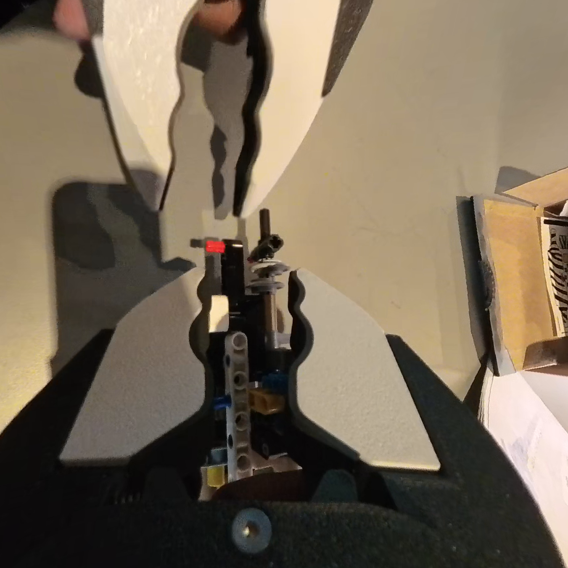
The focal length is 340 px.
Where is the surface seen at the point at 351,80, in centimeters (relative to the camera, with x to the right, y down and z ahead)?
(4.5, -13.9, 24.5)

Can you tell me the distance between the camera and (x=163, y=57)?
0.343ft

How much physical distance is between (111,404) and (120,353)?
1.6 centimetres

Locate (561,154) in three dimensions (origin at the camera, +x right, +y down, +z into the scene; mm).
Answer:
(270, -126, 368)

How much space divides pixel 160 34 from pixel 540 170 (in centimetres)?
36.8

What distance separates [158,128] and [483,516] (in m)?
0.130

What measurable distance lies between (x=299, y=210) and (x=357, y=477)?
0.167 meters

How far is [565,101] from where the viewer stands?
0.384m

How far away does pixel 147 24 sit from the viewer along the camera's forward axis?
0.326 ft

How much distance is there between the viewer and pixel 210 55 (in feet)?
0.636

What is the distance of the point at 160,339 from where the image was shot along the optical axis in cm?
8.7

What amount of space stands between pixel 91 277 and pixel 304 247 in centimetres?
11.9

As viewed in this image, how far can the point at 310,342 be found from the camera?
0.300 feet

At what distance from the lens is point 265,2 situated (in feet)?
0.362

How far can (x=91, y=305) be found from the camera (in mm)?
147

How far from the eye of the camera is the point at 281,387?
129 mm

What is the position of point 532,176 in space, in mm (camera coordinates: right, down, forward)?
(223, -96, 337)

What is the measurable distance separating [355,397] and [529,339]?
0.288 metres
